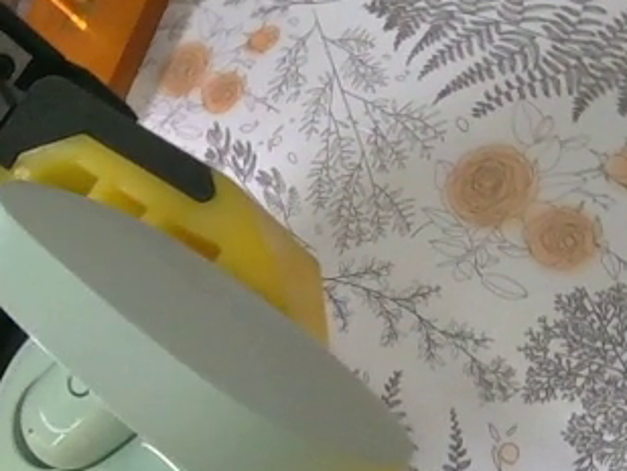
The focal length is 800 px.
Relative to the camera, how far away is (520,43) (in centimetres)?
38.5

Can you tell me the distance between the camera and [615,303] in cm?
31.8

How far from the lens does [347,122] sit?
0.412m

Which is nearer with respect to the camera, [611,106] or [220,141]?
[611,106]

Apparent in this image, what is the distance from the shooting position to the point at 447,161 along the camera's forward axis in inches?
14.83

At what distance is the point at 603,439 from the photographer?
0.987 feet

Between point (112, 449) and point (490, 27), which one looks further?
point (490, 27)

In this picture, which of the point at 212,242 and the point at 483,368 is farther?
the point at 483,368

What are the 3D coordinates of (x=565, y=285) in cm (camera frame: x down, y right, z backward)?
(2.0, 10.1, -33.0)

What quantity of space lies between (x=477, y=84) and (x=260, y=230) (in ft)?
0.947

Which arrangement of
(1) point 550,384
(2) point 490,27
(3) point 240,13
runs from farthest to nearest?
(3) point 240,13, (2) point 490,27, (1) point 550,384

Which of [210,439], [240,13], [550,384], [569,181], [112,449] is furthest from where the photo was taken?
[240,13]

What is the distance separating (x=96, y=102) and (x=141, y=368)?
0.219ft

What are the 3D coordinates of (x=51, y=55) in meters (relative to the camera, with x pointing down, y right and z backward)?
(-0.037, -0.054, -0.159)

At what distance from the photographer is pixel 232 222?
0.394 feet

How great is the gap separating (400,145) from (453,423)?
13.7 centimetres

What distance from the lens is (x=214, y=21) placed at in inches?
19.35

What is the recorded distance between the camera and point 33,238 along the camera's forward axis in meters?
0.081

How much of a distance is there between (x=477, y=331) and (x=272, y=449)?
0.277 meters

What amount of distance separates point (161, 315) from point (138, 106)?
433mm

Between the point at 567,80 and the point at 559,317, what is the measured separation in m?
0.111

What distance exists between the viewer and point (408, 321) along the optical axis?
1.161ft

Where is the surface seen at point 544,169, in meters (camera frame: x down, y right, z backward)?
(-0.029, 0.100, -0.354)
